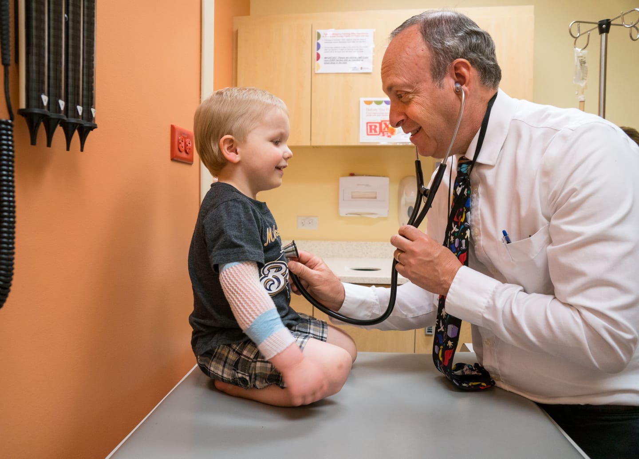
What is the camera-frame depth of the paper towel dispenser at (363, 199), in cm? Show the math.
Edge pixels: (339, 196), (389, 196)
Physical size parallel to the image plane ≈ 31.3 cm
Apparent size = 389 − 339 = 50 px
Focal length ≈ 450 px
Depth = focal length × physical size / apparent size = 450 × 31.3 / 50 = 281.7 cm
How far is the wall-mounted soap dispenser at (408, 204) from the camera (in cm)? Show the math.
Edge pixels: (408, 175), (405, 225)
Physical size parallel to the image plane ≈ 30.3 cm
Apparent size = √((408 − 405)² + (225 − 175)²) = 50 px
Depth = focal length × physical size / apparent size = 450 × 30.3 / 50 = 272.7 cm
